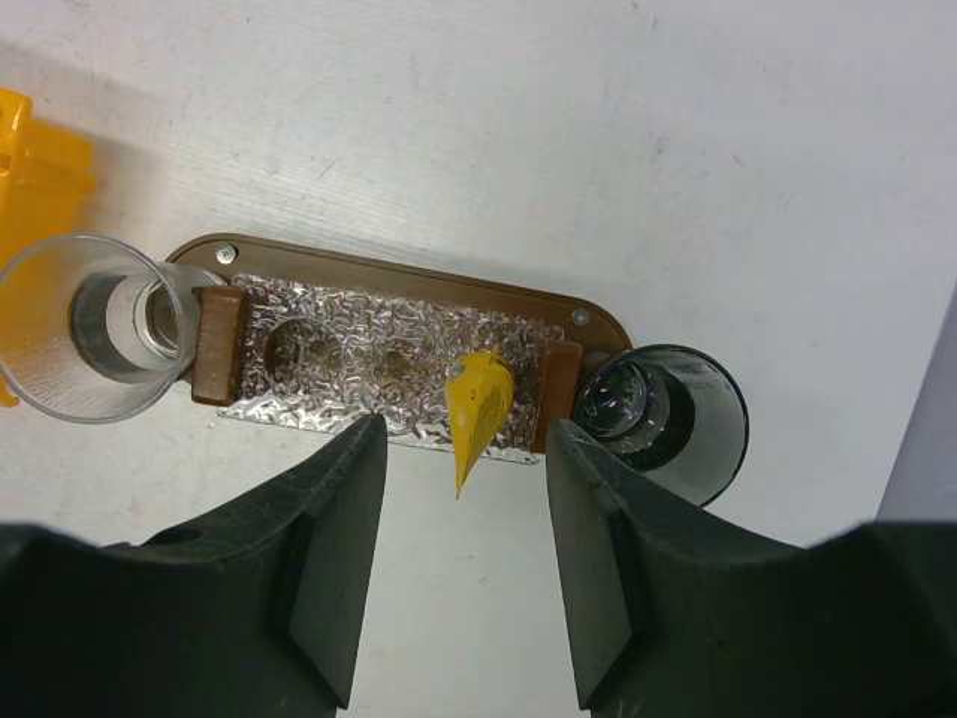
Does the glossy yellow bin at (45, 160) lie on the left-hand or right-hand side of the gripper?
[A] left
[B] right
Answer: [A] left
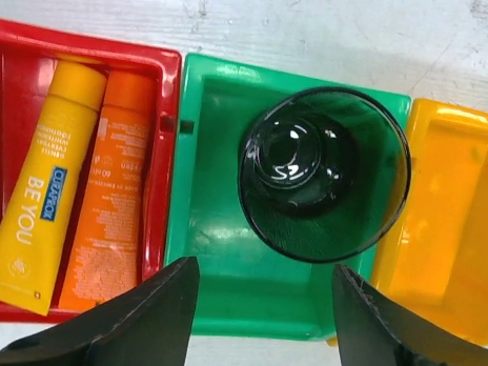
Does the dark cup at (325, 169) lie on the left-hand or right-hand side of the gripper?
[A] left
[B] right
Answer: [B] right
